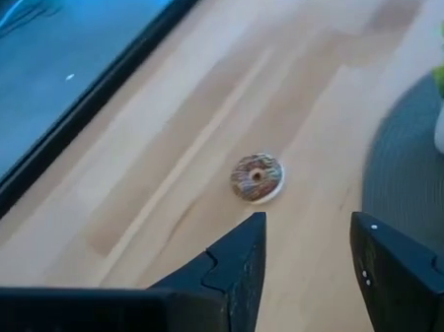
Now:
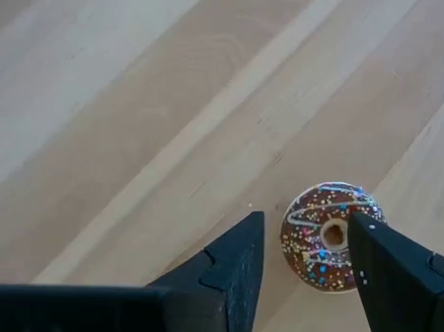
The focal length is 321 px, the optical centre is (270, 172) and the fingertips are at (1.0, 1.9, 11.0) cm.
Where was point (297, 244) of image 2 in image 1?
[235, 180]
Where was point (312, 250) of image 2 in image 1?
[242, 182]
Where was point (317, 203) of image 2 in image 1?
[245, 161]
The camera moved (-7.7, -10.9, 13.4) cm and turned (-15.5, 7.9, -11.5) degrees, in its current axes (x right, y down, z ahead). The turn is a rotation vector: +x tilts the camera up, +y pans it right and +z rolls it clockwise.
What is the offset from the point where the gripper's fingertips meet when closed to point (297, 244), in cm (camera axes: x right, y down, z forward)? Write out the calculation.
In image 1: (235, 180)
Lens distortion: small
Corrected for the turn = (235, 180) rotated by (15.5, -7.9, 11.5) degrees = (195, 79)
Parallax in y = 79 - 244 = -165 px
Pixels from centre = 79 - 172 = -93 px
Depth = (focal length * move down - pixels from centre * move ahead) / parallax = (321 * (-10.9) - (-93) * 13.4) / (-165) = (-3498.9 - (-1246.2)) / (-165) = -2252.7 / (-165) = 13.7 cm
Right of the camera = (x - centre x) * depth / focal length = (297 - 270) * 13.7 / 321 = 1.2 cm
Down from the camera = (y - centre y) * depth / focal length = (244 - 172) * 13.7 / 321 = 3.1 cm
From the fingertips = (right, down, depth) - fingertips = (1.2, 3.1, 13.7) - (1.0, 1.9, 11.0) = (0.2, 1.2, 2.7) cm
Would closing now pinch that exact spot? no
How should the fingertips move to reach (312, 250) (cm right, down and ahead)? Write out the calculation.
In image 1: (242, 182)
Lens distortion: small
Corrected for the turn = (242, 182) rotated by (15.5, -7.9, 11.5) degrees = (203, 82)
Parallax in y = 82 - 250 = -168 px
Pixels from centre = 82 - 172 = -90 px
Depth = (focal length * move down - pixels from centre * move ahead) / parallax = (321 * (-10.9) - (-90) * 13.4) / (-168) = (-3498.9 - (-1206)) / (-168) = -2292.9 / (-168) = 13.6 cm
Right of the camera = (x - centre x) * depth / focal length = (312 - 270) * 13.6 / 321 = 1.8 cm
Down from the camera = (y - centre y) * depth / focal length = (250 - 172) * 13.6 / 321 = 3.3 cm
From the fingertips = (right, down, depth) - fingertips = (1.8, 3.3, 13.6) - (1.0, 1.9, 11.0) = (0.8, 1.4, 2.6) cm
Would closing now pinch that exact spot? no
